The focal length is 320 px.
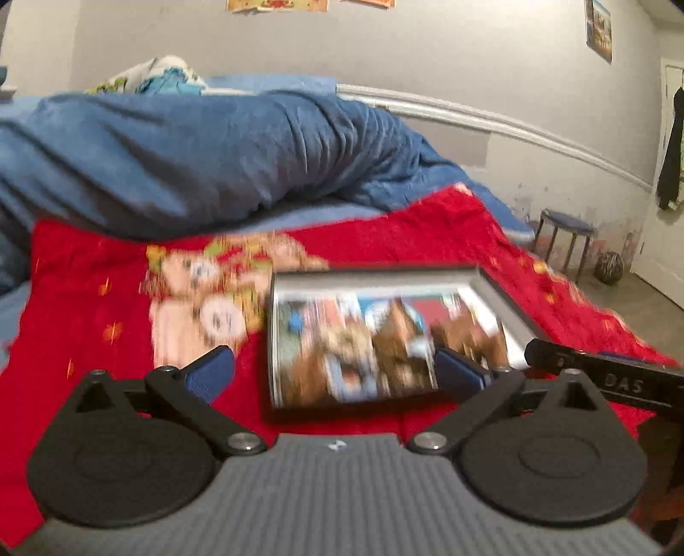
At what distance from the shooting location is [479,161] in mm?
1300

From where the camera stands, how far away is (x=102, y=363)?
0.269 m

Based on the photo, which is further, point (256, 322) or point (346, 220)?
point (346, 220)

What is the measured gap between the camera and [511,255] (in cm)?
59.8

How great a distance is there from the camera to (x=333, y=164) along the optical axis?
0.731 meters

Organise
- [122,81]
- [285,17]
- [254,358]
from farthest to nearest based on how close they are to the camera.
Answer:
[285,17], [122,81], [254,358]

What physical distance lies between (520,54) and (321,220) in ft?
4.443

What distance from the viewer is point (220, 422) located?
6.6 cm

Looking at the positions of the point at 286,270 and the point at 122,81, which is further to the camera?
the point at 122,81

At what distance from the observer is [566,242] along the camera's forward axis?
153.2cm

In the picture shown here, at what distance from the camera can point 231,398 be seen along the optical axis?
279 millimetres

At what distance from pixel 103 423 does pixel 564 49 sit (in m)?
2.062

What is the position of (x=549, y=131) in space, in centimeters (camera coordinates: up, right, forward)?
(74.2, 111.7, 128.9)

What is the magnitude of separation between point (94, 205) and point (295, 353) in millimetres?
432

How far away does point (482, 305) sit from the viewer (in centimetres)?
44.0

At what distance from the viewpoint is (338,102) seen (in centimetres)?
67.1

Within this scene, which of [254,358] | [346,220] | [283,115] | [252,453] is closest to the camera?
[252,453]

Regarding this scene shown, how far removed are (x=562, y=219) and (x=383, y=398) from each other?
148.3 centimetres

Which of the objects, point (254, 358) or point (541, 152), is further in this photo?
point (541, 152)

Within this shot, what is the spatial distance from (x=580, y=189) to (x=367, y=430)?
2022mm

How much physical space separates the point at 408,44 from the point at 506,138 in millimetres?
641

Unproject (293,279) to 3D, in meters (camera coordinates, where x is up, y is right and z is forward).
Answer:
(-0.010, -0.060, 0.429)

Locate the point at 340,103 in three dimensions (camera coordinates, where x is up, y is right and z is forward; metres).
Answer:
(0.392, 0.006, 0.670)
